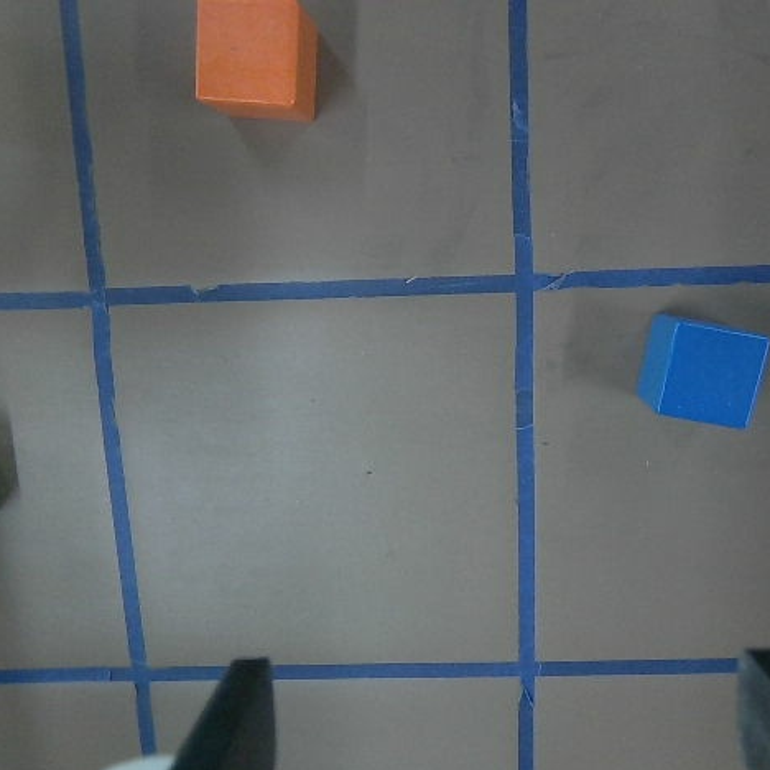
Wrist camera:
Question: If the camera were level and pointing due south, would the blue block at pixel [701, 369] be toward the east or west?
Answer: west

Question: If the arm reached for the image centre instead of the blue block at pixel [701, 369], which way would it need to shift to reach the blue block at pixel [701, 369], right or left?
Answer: right

